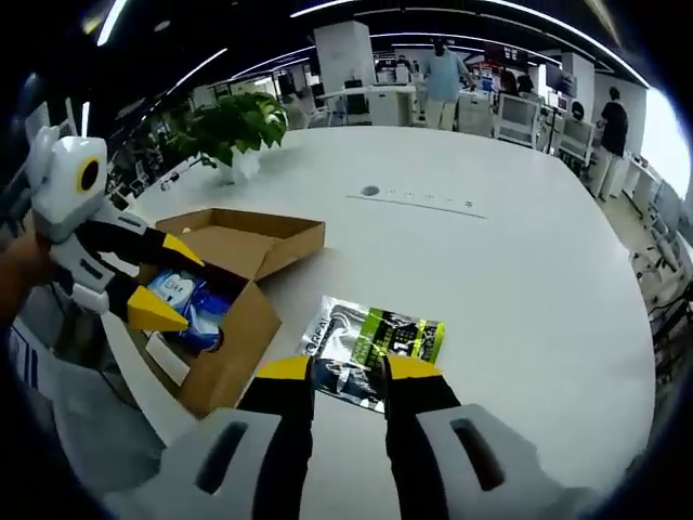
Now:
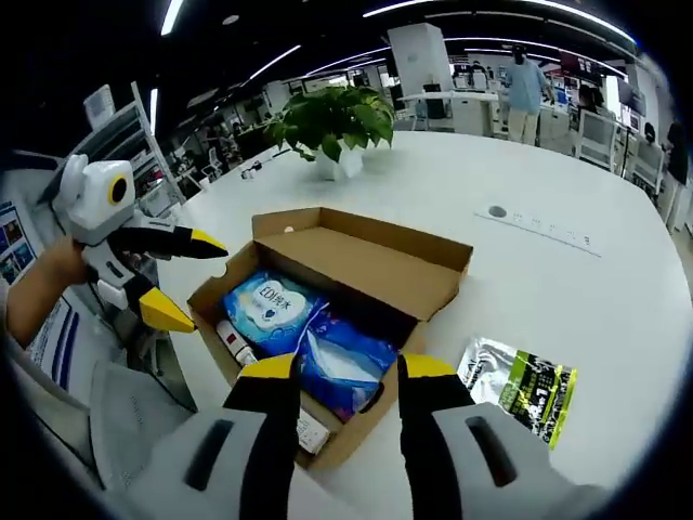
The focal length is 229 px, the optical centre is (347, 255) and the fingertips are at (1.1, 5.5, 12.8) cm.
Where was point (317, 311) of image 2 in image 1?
[197, 289]
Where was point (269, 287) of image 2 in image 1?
[171, 280]
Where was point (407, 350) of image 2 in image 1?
[237, 302]
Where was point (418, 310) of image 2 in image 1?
[250, 273]
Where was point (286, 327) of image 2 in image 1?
[179, 306]
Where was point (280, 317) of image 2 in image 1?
[175, 300]
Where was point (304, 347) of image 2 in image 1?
[188, 317]
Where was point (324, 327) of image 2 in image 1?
[202, 301]
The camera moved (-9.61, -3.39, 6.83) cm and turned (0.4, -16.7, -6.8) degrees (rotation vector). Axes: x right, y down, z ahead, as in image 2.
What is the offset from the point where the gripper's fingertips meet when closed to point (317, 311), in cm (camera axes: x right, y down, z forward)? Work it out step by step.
Same point in image 1: (197, 289)
Lens distortion: too large to triangulate
Depth by eye: about 26.1 cm
Right of the camera: about -3.6 cm
Down from the camera: about 6.5 cm
Offset = (right, down, depth) - fingertips = (-3.6, 6.5, 26.1) - (1.1, 5.5, 12.8) = (-4.7, 1.0, 13.3) cm
Between the fingers? no
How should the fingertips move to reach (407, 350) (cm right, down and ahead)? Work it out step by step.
Same point in image 1: (237, 302)
Lens distortion: too large to triangulate
Depth by eye: about 16.0 cm
Right of the camera: about 4.6 cm
Down from the camera: about 7.2 cm
Offset = (right, down, depth) - fingertips = (4.6, 7.2, 16.0) - (1.1, 5.5, 12.8) = (3.5, 1.7, 3.2) cm
Between the fingers? no
